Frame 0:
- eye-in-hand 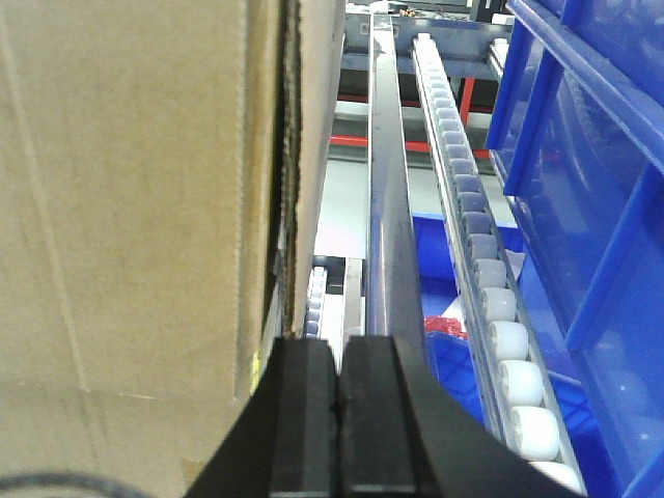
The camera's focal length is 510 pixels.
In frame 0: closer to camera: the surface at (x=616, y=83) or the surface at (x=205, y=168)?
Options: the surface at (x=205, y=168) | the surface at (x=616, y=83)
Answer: the surface at (x=205, y=168)
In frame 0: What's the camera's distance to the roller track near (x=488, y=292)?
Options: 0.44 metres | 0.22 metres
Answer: 0.44 metres
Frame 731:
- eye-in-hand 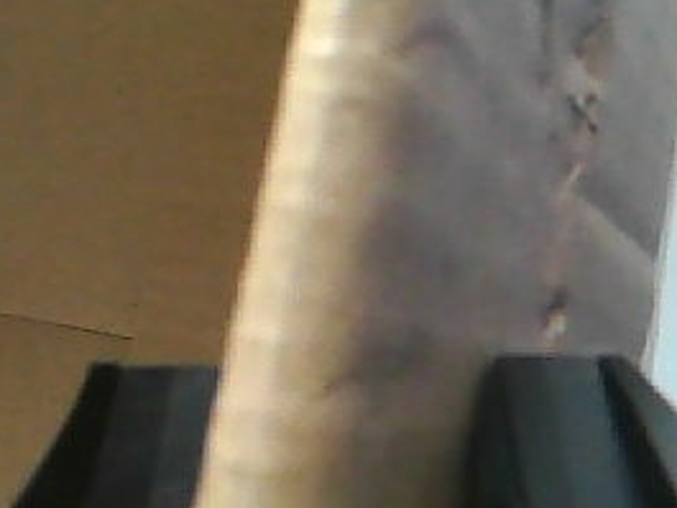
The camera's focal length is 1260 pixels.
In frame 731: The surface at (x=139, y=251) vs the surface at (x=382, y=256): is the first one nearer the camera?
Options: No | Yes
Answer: No
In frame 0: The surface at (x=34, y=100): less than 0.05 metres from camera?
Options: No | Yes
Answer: No
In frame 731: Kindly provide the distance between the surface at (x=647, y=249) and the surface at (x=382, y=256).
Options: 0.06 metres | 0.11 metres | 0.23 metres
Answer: 0.11 metres
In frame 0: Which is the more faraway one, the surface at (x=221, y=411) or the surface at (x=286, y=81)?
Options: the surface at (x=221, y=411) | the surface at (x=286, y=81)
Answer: the surface at (x=221, y=411)
